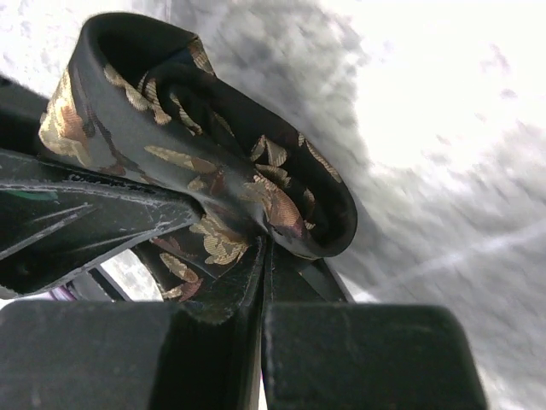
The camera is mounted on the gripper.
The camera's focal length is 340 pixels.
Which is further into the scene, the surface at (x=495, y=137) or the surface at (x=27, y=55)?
The surface at (x=27, y=55)
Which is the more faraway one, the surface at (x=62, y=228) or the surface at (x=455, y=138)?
The surface at (x=62, y=228)
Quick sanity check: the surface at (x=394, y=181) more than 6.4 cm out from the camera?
Yes
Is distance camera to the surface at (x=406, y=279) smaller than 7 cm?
No
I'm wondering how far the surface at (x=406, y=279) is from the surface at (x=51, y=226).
Approximately 13.4 cm
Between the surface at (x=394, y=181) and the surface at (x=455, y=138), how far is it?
Approximately 2.4 cm
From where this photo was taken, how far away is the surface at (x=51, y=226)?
Approximately 12.1 cm
